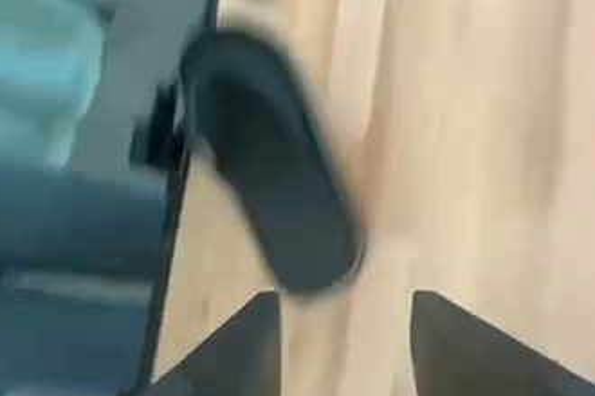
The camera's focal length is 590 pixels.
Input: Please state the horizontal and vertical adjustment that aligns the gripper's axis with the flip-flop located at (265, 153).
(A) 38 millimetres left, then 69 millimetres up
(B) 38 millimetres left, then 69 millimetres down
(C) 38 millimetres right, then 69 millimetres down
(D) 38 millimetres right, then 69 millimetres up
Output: B
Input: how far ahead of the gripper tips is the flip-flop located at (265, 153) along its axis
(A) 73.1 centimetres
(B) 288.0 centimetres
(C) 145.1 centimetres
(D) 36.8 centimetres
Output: D
